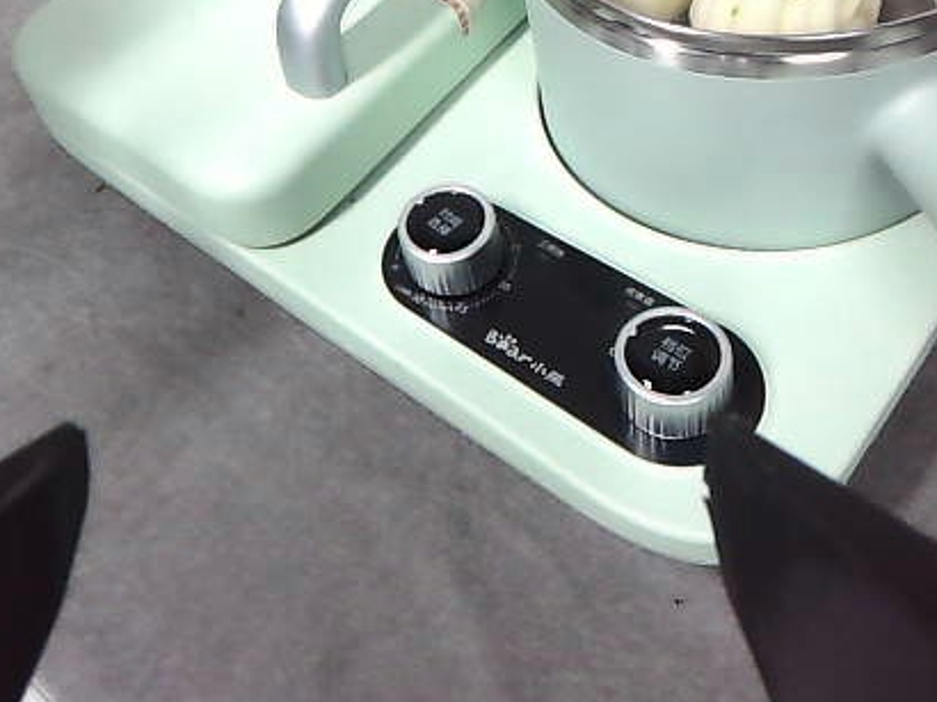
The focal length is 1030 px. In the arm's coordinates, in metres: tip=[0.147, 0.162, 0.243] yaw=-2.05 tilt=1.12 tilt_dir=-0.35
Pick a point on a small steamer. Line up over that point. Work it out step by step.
Small steamer: pixel (746, 117)
Spot straight below the gripper: below the image
Offset right in the image ≈ 0.072 m
Offset up in the image ≈ 0.148 m
Image right, in the arm's axes = (cos(yaw), sin(yaw)) = (cos(-2.05), sin(-2.05)) = (-0.461, -0.887)
Image up, in the arm's axes = (-sin(yaw), cos(yaw)) = (0.887, -0.461)
Move = offset right × image right + offset up × image up = 0.072 × (-0.461, -0.887) + 0.148 × (0.887, -0.461) = (0.098, -0.132) m
New position = tip + move = (0.147, 0.162) + (0.098, -0.132) = (0.245, 0.030) m
Distance to move = √(0.098² + (-0.132)²) = 0.164 m
Lined up before the move (within 0.02 m)? 0.164 ≥ 0.02, so no
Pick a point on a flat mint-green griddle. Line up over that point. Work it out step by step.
Flat mint-green griddle: pixel (243, 49)
Spot straight below the gripper: below the image
Offset right in the image ≈ -0.090 m
Offset up in the image ≈ 0.244 m
Image right, in the arm's axes = (cos(yaw), sin(yaw)) = (cos(-2.05), sin(-2.05)) = (-0.461, -0.887)
Image up, in the arm's axes = (-sin(yaw), cos(yaw)) = (0.887, -0.461)
Move = offset right × image right + offset up × image up = -0.090 × (-0.461, -0.887) + 0.244 × (0.887, -0.461) = (0.258, -0.033) m
New position = tip + move = (0.147, 0.162) + (0.258, -0.033) = (0.405, 0.129) m
Distance to move = √(0.258² + (-0.033)²) = 0.260 m
Lined up before the move (within 0.02 m)? 0.260 ≥ 0.02, so no
